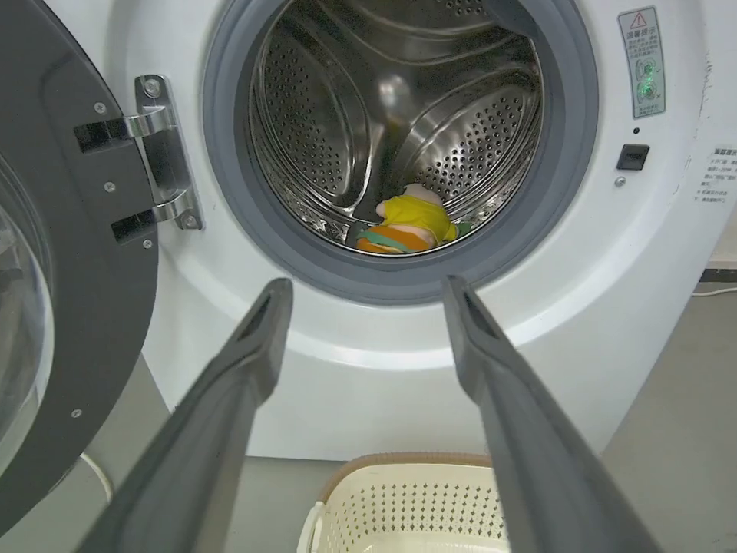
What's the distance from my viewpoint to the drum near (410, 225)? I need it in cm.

56.1 cm from the camera.

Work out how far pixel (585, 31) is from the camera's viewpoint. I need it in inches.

It's roughly 10.4 in from the lens.

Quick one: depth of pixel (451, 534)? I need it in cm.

It's 49.0 cm away.

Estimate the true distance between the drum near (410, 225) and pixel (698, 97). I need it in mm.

About 355 mm.

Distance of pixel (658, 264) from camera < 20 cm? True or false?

false

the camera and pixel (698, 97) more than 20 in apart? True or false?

false

